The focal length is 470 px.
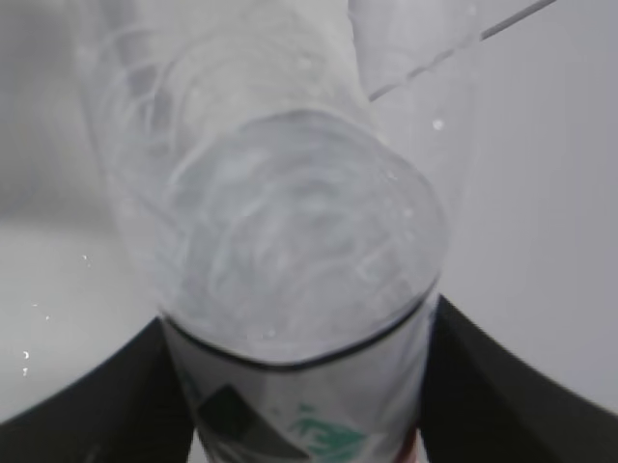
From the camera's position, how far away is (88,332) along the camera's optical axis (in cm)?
23.2

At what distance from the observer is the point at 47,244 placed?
0.232 m

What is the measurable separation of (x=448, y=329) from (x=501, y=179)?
34.4 cm

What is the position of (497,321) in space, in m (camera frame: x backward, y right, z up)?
(-0.385, 0.151, -0.088)

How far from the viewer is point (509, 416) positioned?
0.216 ft

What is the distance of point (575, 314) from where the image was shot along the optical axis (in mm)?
348

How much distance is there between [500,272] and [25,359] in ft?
1.098

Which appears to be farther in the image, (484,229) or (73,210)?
(484,229)

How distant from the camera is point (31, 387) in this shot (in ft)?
0.682

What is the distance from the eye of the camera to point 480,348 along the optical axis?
8.6 cm

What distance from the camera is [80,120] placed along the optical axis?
26.4 centimetres

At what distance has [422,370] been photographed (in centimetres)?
10.2

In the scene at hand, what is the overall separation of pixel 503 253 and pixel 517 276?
0.85 inches

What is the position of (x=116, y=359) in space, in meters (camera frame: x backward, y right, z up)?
(-0.084, -0.034, -0.026)

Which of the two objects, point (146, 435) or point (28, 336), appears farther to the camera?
point (28, 336)

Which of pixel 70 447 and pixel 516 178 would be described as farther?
pixel 516 178

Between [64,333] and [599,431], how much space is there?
0.225 m

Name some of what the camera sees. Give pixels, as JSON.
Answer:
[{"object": "bottle", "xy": [291, 242]}]
